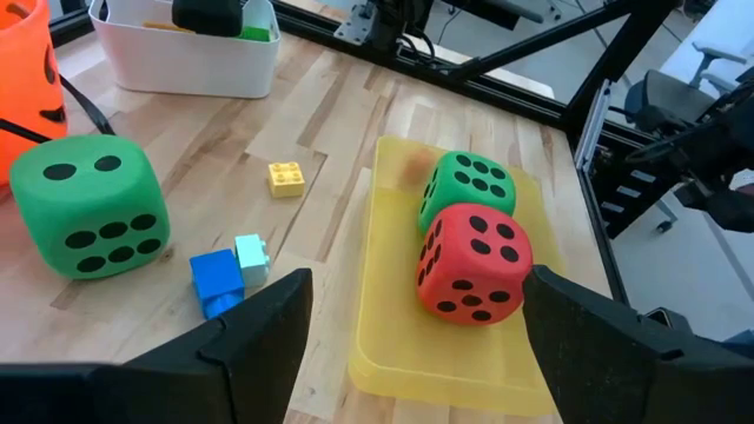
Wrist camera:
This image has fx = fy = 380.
### Where does the yellow tray at <428, 359> sit relative to the end effector, in its frame, along all three axes?
3.0 centimeters right, 16.9 centimeters down, 16.5 centimeters forward.

### how much left or right till im lined up with the dice at <85, 187>
20.7 centimeters left.

### Distance of the dice at <85, 187> from the lens?
25.1 centimeters.

